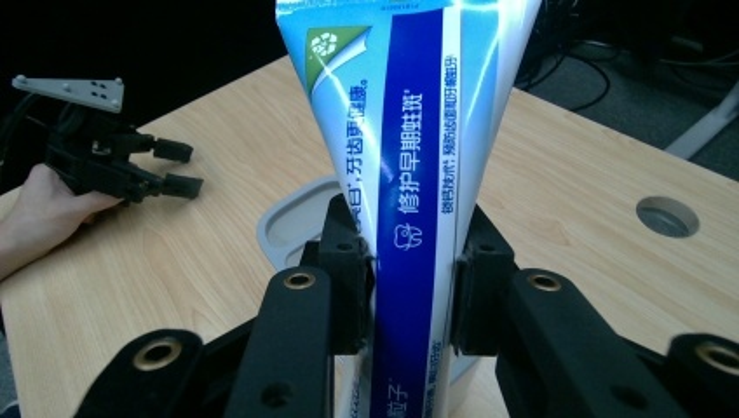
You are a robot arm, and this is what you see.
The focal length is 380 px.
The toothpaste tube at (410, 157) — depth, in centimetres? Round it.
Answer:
8 centimetres
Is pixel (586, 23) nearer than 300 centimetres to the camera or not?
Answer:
Yep
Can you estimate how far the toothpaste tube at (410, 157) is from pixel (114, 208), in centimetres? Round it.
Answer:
46 centimetres
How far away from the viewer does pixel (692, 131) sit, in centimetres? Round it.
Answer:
126 centimetres
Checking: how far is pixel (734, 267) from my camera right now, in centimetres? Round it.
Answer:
31 centimetres
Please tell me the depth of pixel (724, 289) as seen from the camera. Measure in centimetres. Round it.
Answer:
30 centimetres
